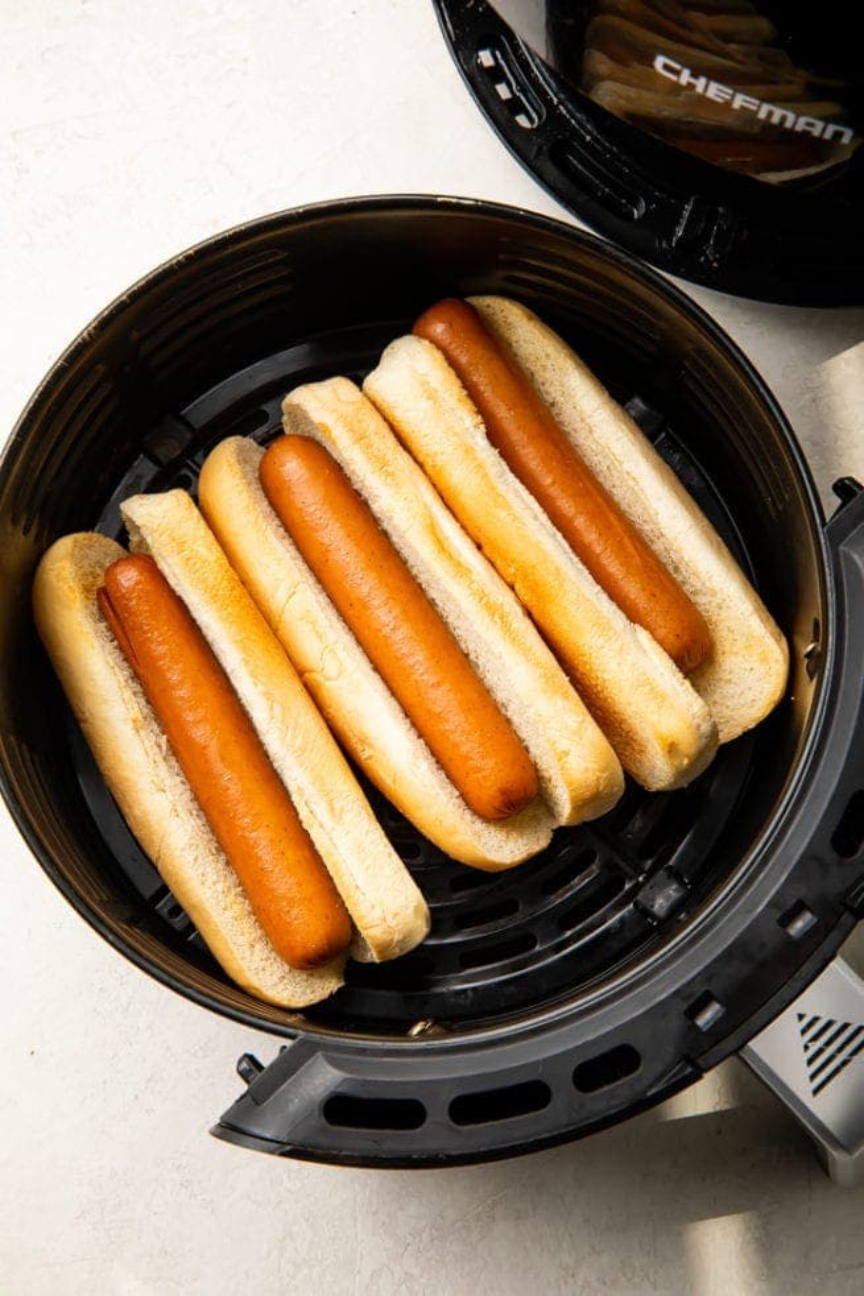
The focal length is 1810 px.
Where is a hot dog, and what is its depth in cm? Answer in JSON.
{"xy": [211, 740], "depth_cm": 51.7}
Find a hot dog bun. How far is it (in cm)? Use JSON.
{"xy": [453, 596], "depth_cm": 53.1}
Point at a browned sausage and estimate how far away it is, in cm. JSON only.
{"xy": [224, 765], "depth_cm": 51.5}
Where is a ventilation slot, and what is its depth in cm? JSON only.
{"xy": [373, 1113], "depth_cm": 49.2}
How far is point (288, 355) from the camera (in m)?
0.59
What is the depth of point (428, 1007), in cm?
55.0
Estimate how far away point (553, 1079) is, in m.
0.47
